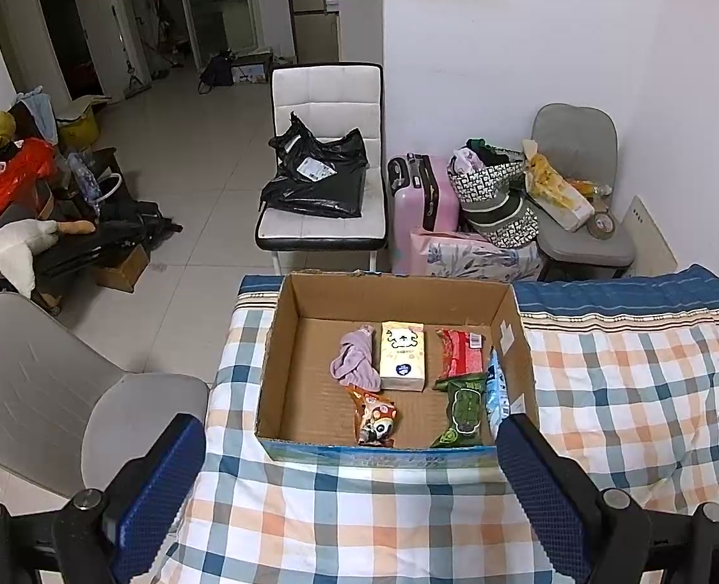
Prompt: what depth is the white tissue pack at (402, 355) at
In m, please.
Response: ~0.556 metres

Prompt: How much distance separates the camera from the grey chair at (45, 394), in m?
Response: ~0.692 metres

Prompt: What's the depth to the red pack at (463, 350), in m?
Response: ~0.573 metres

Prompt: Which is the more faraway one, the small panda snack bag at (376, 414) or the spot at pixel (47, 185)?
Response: the spot at pixel (47, 185)

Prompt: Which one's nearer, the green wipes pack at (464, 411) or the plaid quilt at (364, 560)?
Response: the plaid quilt

